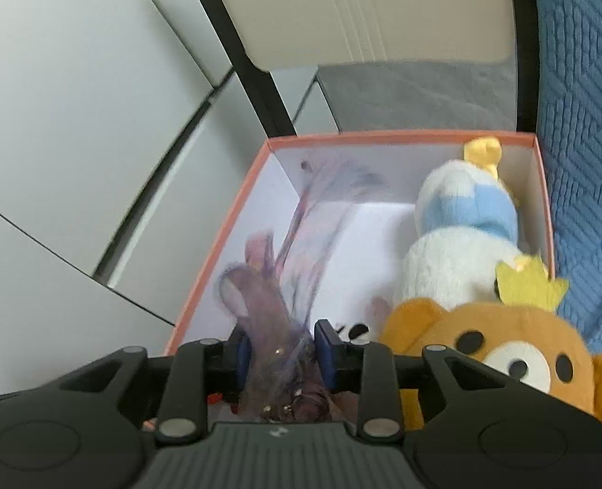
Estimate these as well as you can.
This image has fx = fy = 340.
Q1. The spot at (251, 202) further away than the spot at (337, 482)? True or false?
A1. True.

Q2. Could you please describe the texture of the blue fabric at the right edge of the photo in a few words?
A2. Quilted, with a raised pattern

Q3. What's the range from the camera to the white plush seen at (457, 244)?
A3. 214 mm.

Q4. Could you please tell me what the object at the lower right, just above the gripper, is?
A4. It is a plush toy with an animal face.

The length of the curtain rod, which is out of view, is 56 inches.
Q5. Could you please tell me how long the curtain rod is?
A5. The curtain rod is 56 inches long.

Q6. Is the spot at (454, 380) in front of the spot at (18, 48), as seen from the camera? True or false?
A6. True.

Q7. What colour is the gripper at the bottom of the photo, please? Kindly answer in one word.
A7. Black

